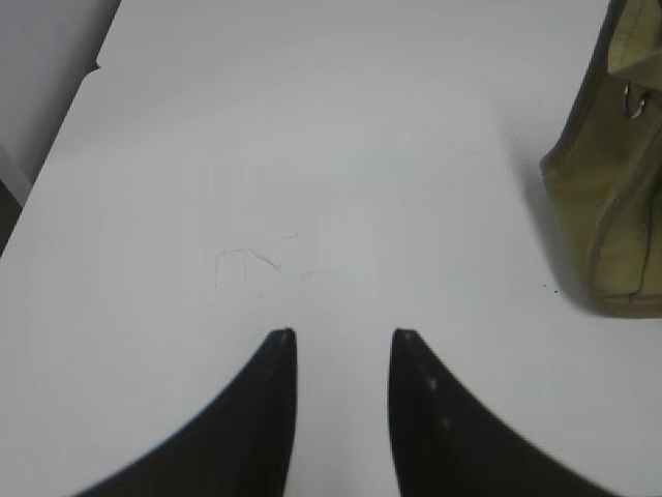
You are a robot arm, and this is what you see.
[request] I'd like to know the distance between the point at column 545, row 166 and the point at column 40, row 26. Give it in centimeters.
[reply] 41.4 cm
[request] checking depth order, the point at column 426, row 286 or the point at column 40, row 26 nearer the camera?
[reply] the point at column 426, row 286
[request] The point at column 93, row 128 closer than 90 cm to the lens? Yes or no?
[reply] yes
